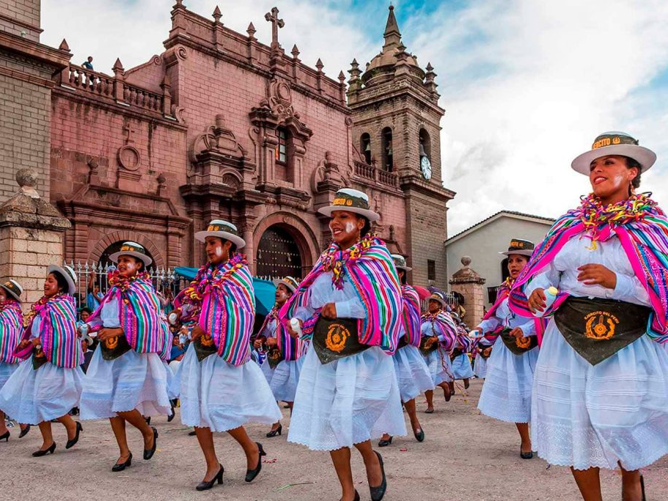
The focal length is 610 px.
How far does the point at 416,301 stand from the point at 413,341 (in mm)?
475

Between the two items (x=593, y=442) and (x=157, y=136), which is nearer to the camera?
(x=593, y=442)

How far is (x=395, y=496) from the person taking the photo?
178 inches

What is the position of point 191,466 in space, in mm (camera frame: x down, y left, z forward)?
(2023, 1331, 5735)

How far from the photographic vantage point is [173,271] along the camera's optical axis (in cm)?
1697

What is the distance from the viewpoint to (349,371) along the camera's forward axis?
13.8 feet

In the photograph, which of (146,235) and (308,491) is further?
(146,235)

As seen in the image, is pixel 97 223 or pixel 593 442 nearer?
pixel 593 442

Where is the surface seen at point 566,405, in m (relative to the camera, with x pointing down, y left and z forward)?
(0.81, -1.21, 3.23)

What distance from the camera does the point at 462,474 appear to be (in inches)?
206

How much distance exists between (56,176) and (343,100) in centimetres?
1328

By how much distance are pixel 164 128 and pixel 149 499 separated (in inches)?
613

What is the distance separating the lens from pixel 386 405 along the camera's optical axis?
4.38 m

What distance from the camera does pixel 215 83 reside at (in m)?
20.3

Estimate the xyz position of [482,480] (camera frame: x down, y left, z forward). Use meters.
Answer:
(1.86, -1.20, 5.01)

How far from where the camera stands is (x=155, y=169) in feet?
59.9

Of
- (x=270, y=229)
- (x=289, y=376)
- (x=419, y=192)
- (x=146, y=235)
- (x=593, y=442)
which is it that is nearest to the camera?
(x=593, y=442)

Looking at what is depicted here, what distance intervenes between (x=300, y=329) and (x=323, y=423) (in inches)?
28.6

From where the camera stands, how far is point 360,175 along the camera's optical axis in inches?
1036

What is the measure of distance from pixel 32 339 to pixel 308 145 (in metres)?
18.1

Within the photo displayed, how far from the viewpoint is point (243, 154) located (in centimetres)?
2073

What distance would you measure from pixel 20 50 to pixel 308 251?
11.9 meters

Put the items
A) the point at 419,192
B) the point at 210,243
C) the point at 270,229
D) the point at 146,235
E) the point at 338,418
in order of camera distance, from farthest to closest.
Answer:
1. the point at 419,192
2. the point at 270,229
3. the point at 146,235
4. the point at 210,243
5. the point at 338,418
